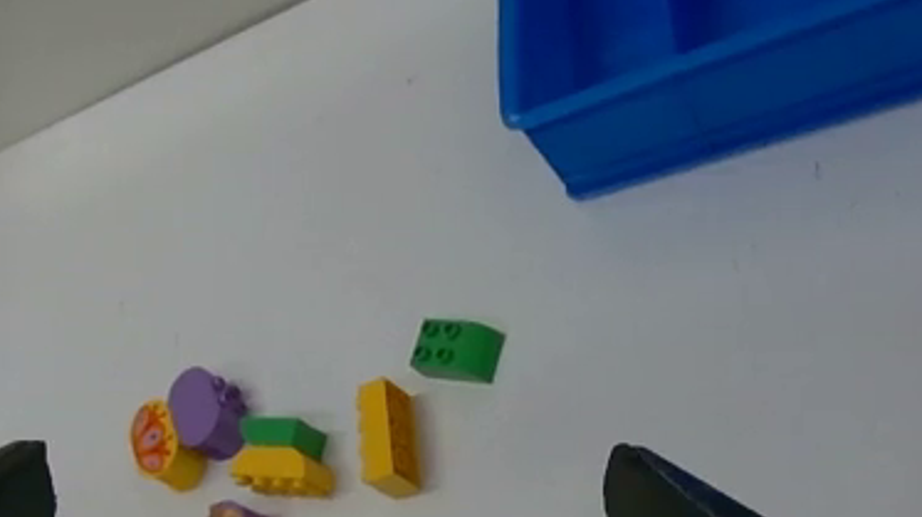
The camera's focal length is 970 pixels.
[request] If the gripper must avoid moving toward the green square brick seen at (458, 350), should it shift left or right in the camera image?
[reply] left
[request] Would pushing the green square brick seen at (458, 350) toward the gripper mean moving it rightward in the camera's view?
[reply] no
